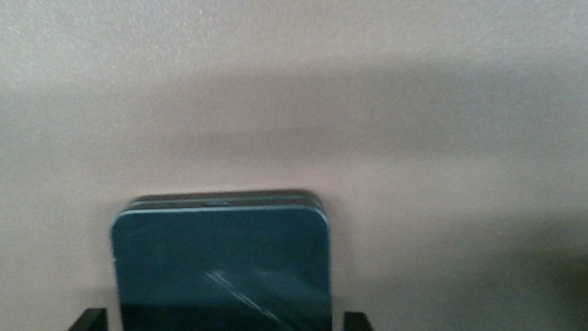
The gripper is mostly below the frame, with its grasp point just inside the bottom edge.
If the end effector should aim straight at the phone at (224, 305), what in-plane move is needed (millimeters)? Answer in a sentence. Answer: Before approaching the phone at (224, 305), the arm must first move 0 millimeters left and 16 millimeters up.
